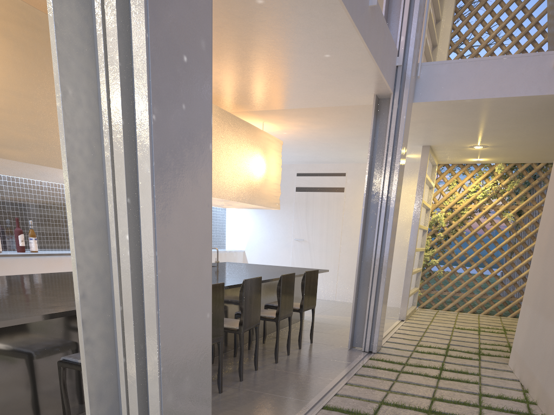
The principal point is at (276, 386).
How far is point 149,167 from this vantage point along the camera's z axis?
1.90 ft

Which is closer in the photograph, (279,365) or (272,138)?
(279,365)

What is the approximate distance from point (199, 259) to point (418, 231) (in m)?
2.99

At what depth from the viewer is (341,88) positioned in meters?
2.01

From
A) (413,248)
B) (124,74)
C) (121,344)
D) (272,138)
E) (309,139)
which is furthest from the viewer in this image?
(413,248)

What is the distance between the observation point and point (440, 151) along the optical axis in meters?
3.26

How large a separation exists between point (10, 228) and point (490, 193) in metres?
3.61

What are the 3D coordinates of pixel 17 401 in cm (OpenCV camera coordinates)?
(-72, 4, 122)

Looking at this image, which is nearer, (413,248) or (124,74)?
(124,74)

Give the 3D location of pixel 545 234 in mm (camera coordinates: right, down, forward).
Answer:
(1195, -679, 1985)

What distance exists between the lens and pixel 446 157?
349cm

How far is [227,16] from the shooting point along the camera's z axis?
4.60 ft

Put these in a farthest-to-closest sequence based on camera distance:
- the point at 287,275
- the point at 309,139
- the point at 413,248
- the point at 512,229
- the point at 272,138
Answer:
the point at 512,229 > the point at 413,248 > the point at 309,139 > the point at 272,138 > the point at 287,275

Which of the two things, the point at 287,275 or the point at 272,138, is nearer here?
the point at 287,275

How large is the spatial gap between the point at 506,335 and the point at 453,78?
168cm

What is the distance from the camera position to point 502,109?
220 centimetres

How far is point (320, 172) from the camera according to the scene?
4.10 metres

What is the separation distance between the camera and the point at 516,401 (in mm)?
1799

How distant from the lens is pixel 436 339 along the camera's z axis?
2.86m

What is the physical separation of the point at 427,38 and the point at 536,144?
104cm

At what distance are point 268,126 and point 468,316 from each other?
7.39 feet

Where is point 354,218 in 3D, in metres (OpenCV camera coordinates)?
(0.71, -1.55, 4.10)

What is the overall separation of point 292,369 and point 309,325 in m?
1.12
